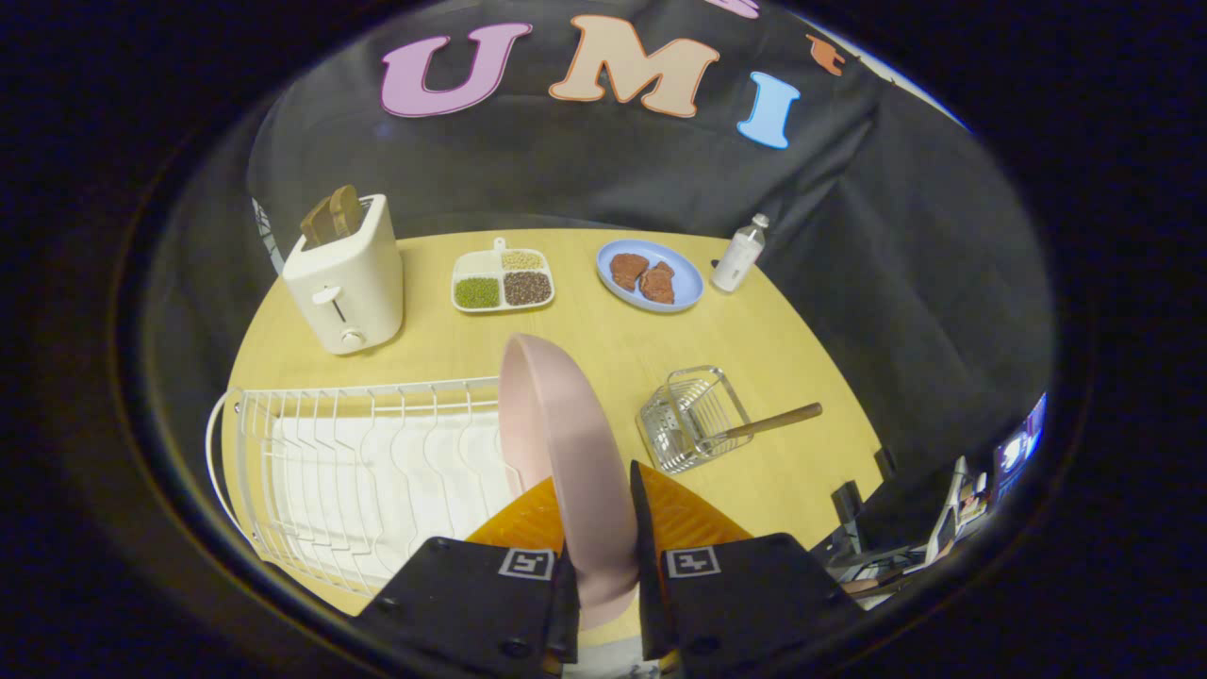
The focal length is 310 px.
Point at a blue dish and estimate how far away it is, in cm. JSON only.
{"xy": [685, 281], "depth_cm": 56.9}
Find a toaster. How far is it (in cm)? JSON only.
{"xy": [362, 281], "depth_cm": 24.7}
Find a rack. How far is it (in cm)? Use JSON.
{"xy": [374, 472], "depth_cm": 22.8}
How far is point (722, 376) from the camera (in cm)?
30.7
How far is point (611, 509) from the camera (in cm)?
8.0
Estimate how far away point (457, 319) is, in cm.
40.0
